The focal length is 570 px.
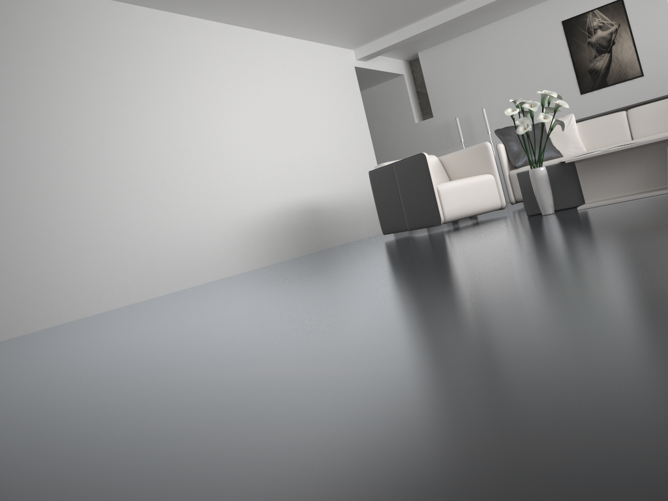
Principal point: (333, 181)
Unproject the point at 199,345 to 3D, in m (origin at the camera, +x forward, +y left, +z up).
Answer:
(1.63, 0.38, -0.46)

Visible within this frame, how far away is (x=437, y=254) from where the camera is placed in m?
2.73

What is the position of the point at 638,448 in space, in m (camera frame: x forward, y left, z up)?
(0.50, -0.27, -0.23)

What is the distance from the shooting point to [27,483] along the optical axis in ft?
2.56

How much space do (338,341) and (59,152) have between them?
11.8 ft

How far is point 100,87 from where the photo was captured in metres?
4.56

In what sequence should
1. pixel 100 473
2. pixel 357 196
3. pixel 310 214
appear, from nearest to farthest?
pixel 100 473 → pixel 310 214 → pixel 357 196

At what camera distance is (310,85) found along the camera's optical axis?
22.5ft

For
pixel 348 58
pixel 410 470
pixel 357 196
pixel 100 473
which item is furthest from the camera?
pixel 348 58

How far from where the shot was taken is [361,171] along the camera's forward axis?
7.32m

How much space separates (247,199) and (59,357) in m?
3.51

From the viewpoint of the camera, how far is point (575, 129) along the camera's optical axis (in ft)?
18.9

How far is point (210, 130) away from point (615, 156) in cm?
345

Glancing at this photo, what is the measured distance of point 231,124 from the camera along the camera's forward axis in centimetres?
564

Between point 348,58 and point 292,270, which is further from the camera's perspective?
point 348,58

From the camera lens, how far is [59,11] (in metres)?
4.43

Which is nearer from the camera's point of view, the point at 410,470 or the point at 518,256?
the point at 410,470

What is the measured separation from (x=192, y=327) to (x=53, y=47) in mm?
3158

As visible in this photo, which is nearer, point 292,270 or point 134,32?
point 292,270

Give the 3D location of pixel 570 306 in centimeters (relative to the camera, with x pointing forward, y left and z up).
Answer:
(108, -44, -24)

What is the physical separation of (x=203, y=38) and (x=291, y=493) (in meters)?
5.46

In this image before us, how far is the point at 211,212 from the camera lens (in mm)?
5180

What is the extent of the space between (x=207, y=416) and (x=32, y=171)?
364 centimetres
